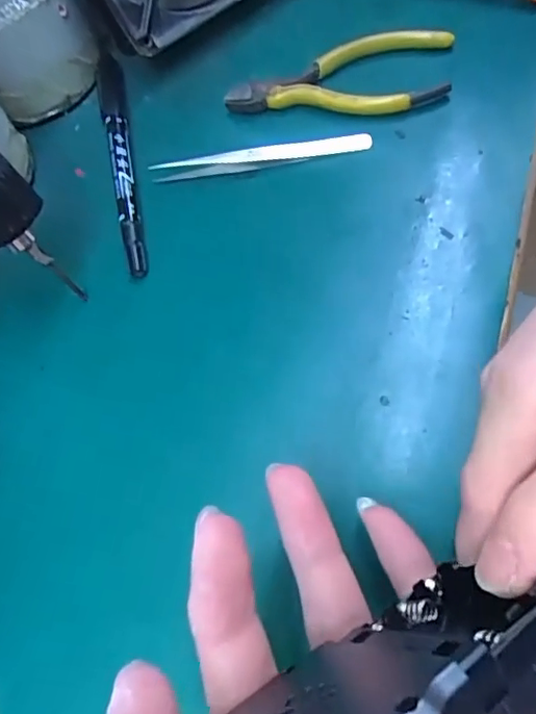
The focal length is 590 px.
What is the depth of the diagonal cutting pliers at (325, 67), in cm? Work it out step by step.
Opposite edges: (230, 90), (450, 90)
Real span across the view ≈ 11.3 cm
Apparent span = 450 - 230 = 220 px
Distance = focal length * real span / apparent span = 590 * 11.3 / 220 = 30.3 cm
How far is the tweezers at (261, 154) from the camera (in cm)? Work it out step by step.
Opposite edges: (155, 175), (372, 139)
Real span across the view ≈ 10.6 cm
Apparent span = sqrt((372 - 155)^2 + (175 - 139)^2) = 220 px
Distance = focal length * real span / apparent span = 590 * 10.6 / 220 = 28.4 cm
